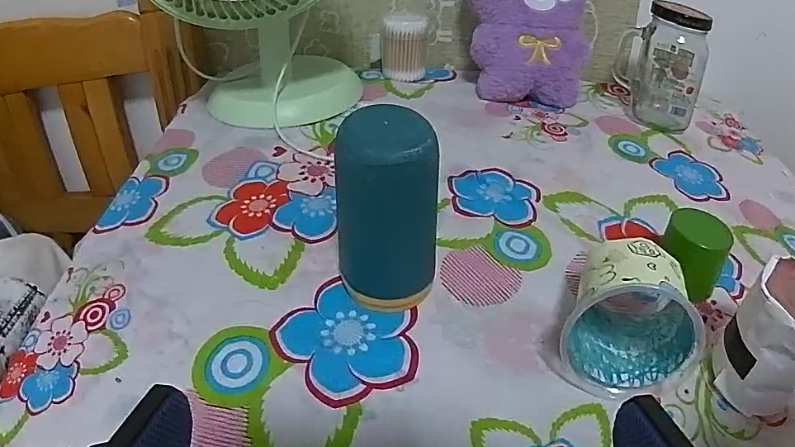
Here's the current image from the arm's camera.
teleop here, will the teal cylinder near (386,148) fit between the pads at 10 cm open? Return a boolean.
true
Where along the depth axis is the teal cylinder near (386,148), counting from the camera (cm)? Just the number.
24.3
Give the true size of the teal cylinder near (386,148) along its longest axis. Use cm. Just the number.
11.6
